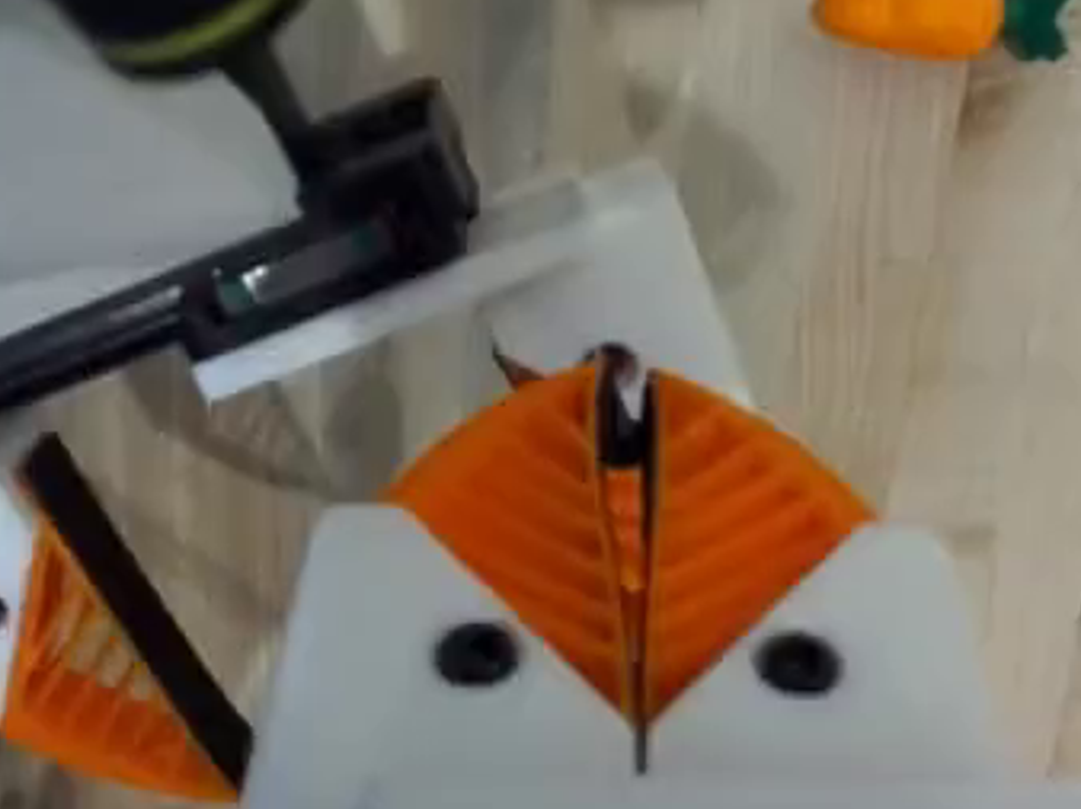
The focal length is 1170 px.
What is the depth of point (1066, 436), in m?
0.44
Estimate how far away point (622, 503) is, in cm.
17.3
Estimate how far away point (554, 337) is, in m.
0.21
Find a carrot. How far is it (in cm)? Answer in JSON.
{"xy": [919, 11], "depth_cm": 35.1}
